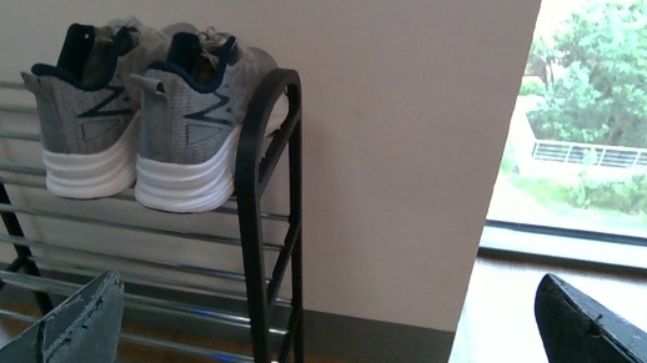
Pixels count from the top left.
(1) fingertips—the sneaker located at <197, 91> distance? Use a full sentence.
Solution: Measured at the fingertips, my distance to the sneaker located at <197, 91> is 0.300 m.
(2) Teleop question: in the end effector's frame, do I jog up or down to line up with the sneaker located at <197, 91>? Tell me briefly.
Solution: The gripper should go down.
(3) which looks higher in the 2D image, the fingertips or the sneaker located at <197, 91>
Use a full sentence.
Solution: In the 2D image, the sneaker located at <197, 91> appears higher than the fingertips.
